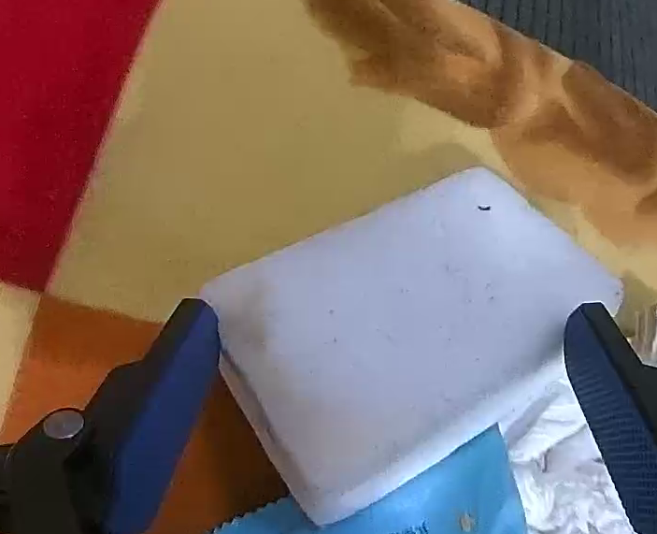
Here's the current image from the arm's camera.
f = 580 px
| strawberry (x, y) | not found |
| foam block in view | yep |
